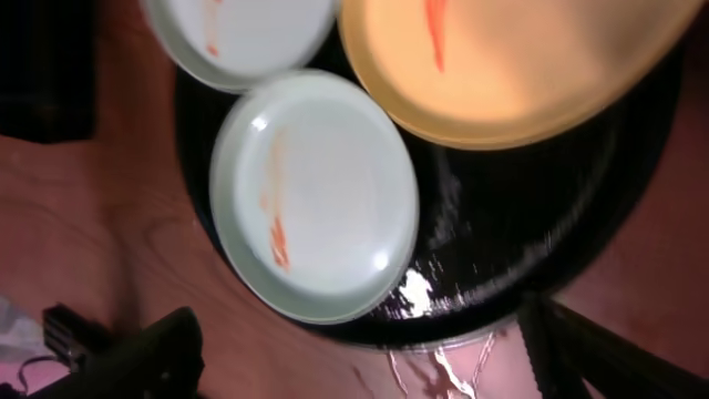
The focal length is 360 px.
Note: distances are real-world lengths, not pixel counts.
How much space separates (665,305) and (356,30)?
238mm

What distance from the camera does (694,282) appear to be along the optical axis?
18.0 cm

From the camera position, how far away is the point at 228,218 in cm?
31.7

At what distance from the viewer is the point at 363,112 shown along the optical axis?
0.822 ft

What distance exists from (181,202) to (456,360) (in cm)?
30.2

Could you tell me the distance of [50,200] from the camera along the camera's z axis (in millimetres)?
528

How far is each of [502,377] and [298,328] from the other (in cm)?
16.6

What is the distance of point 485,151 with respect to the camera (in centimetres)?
22.1

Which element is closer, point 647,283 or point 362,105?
point 647,283

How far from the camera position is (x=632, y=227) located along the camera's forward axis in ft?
0.623

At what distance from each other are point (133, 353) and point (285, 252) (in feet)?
0.783

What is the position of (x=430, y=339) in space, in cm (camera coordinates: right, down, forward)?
(5.4, 9.6, 24.3)

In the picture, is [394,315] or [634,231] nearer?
[634,231]

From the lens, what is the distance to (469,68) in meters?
0.212

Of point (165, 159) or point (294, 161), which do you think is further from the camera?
point (165, 159)

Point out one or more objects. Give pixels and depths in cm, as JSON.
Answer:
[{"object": "tray", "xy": [554, 222], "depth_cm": 20.6}, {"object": "yellow plate", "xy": [500, 67], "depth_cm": 20.4}]

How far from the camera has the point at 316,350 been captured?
0.307m

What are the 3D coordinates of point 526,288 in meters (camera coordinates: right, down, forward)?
(0.106, 0.055, 0.217)
